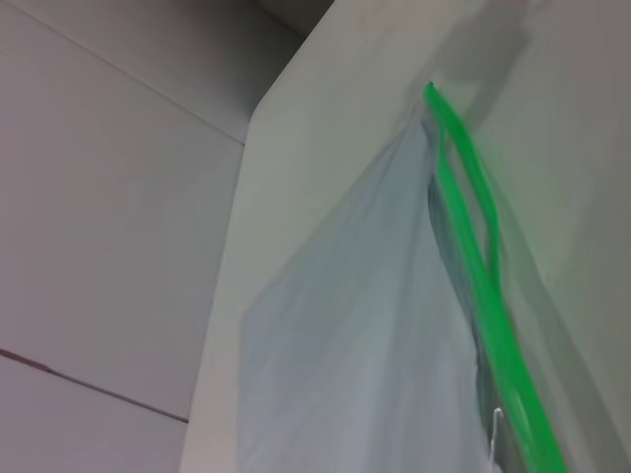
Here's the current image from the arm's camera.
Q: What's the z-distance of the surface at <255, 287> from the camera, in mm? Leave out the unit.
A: 502
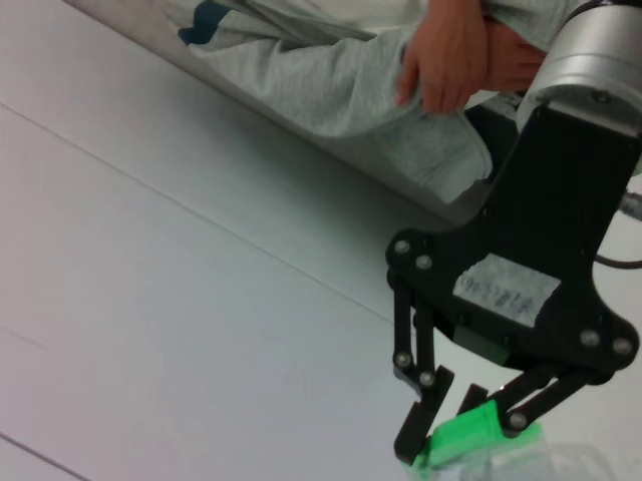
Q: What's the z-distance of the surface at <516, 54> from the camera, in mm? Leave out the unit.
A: 683
